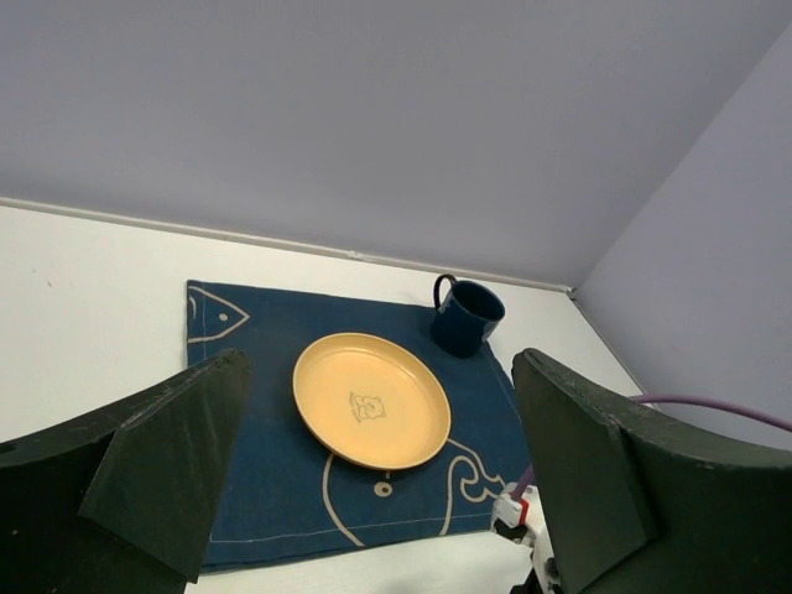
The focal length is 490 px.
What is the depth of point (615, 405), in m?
0.096
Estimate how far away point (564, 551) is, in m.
0.110
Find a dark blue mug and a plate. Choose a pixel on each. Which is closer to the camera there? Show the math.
Dark blue mug: pixel (472, 309), depth ≈ 74.9 cm
Plate: pixel (369, 401), depth ≈ 59.1 cm
Compare the depths: 59.1 < 74.9
Answer: plate
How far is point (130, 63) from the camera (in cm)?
56.8
